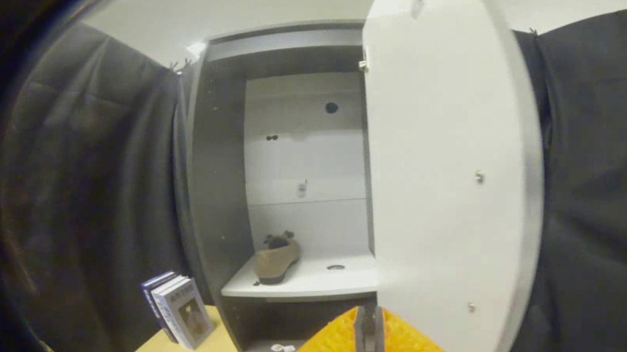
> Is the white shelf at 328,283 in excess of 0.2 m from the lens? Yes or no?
Yes
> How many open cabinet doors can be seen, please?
One open door
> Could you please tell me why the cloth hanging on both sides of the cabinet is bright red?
It's actually black, not red.
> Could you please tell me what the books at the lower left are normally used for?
They are normally used for reading.
